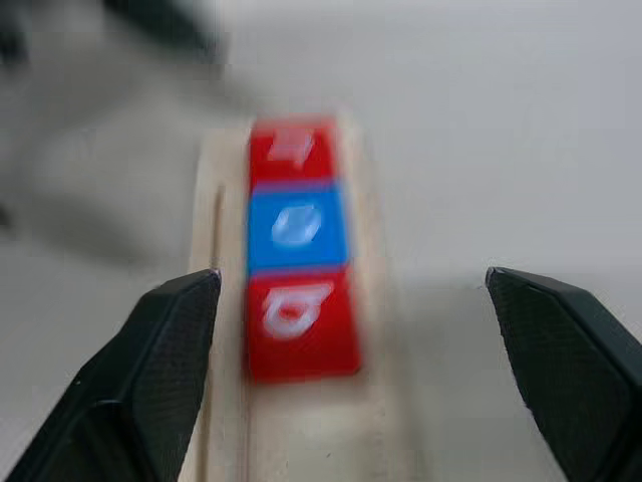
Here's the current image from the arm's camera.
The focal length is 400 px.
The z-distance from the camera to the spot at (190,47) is five inches.
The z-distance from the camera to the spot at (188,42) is five inches.
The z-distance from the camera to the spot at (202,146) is six inches.
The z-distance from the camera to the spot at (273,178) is five inches.
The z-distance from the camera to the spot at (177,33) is five inches.
